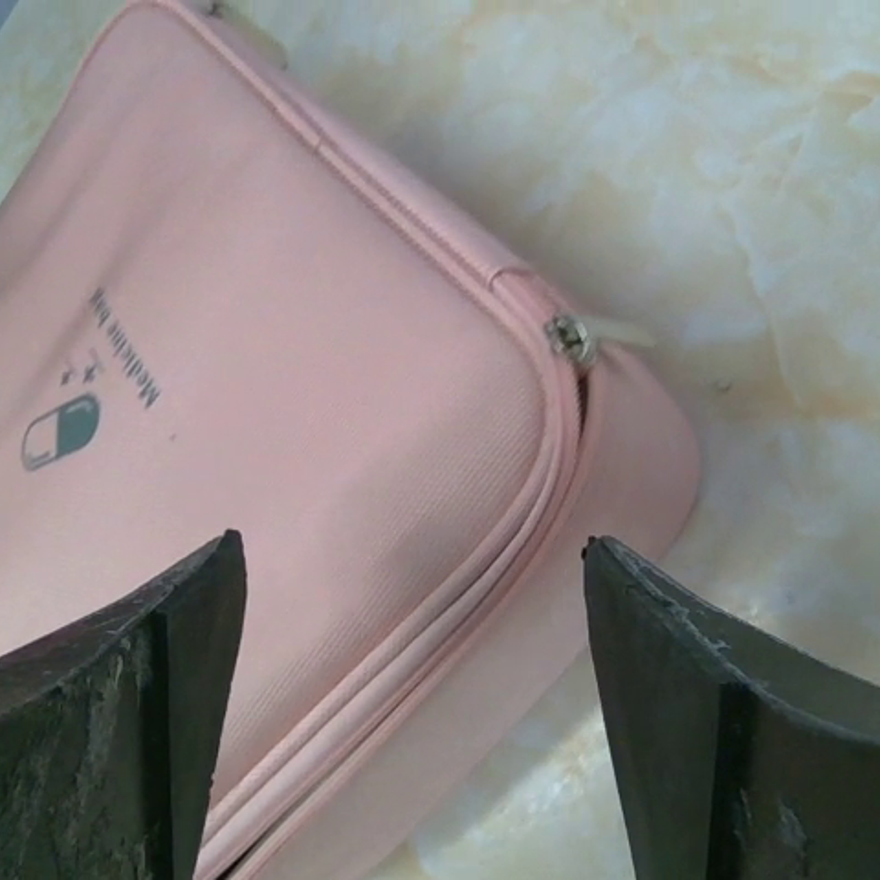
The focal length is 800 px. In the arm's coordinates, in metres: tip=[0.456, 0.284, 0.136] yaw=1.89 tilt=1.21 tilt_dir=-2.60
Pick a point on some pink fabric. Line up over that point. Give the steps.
Pink fabric: pixel (226, 347)
Going straight down, the gripper lands at: (463, 567)
Error right in the image ≈ -0.066 m
Error up in the image ≈ 0.062 m
Image right, in the arm's axes = (cos(yaw), sin(yaw)) = (cos(1.89), sin(1.89)) = (-0.314, 0.949)
Image up, in the arm's axes = (-sin(yaw), cos(yaw)) = (-0.949, -0.314)
Move = error right · image right + error up · image up = -0.066 · (-0.314, 0.949) + 0.062 · (-0.949, -0.314) = (-0.038, -0.082) m
New position = tip + move = (0.456, 0.284) + (-0.038, -0.082) = (0.418, 0.202) m
Length of the move = √((-0.038)² + (-0.082)²) = 0.090 m
Already lined up (within 0.02 m)? 0.090 ≥ 0.02, so no
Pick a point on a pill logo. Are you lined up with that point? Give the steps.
Pill logo: pixel (59, 431)
Going straight down, the gripper lands at: (463, 567)
Error right in the image ≈ -0.134 m
Error up in the image ≈ 0.050 m
Image right, in the arm's axes = (cos(yaw), sin(yaw)) = (cos(1.89), sin(1.89)) = (-0.314, 0.949)
Image up, in the arm's axes = (-sin(yaw), cos(yaw)) = (-0.949, -0.314)
Move = error right · image right + error up · image up = -0.134 · (-0.314, 0.949) + 0.050 · (-0.949, -0.314) = (-0.005, -0.143) m
New position = tip + move = (0.456, 0.284) + (-0.005, -0.143) = (0.451, 0.141) m
Length of the move = √((-0.005)² + (-0.143)²) = 0.143 m
Lined up (within 0.02 m)? 0.143 ≥ 0.02, so no
